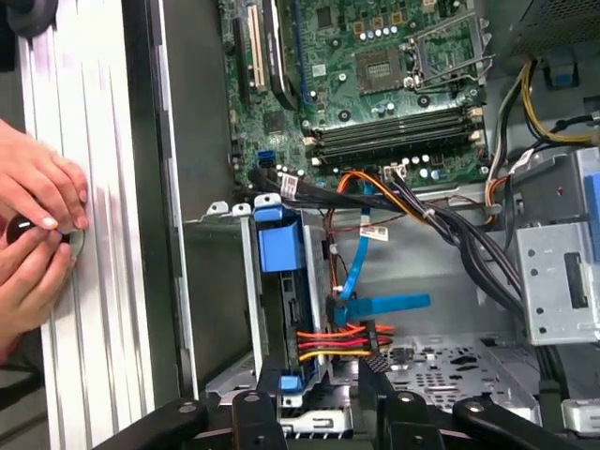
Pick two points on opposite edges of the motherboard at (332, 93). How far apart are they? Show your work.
Physical size ≈ 25.2 cm
Endpoints: (228, 95), (484, 92)
Size in pixels = √((484 − 228)² + (95 − 92)²) = 256 px
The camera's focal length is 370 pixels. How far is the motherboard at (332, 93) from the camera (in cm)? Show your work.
Distance = focal length × physical size / size in pixels = 370 × 25.2 / 256 = 36.4 cm
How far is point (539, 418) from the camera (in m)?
0.19
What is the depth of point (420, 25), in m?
0.35
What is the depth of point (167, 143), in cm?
23.9
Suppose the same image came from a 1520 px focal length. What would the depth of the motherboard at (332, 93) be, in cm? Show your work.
Distance = focal length × physical size / size in pixels = 1520 × 25.2 / 256 = 149.6 cm
